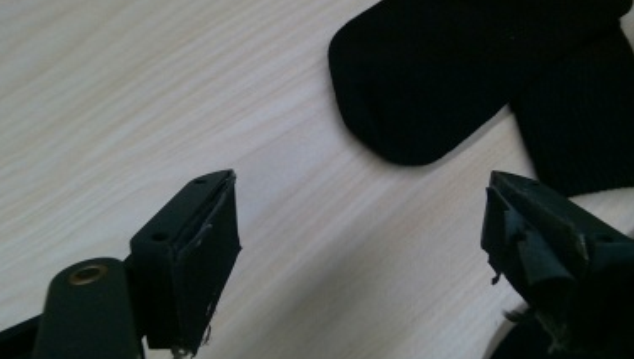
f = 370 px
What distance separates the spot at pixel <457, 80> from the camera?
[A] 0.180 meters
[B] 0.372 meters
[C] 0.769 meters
[A]
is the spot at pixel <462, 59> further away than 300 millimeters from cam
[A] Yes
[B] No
[B]
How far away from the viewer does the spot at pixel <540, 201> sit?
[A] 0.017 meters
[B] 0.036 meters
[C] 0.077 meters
[C]
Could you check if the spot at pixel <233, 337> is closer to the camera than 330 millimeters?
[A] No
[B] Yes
[B]
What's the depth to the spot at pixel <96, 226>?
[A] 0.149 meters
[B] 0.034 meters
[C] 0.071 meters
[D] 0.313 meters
[A]
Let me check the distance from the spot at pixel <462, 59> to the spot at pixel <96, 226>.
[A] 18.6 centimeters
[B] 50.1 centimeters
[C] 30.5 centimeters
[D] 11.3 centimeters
[A]
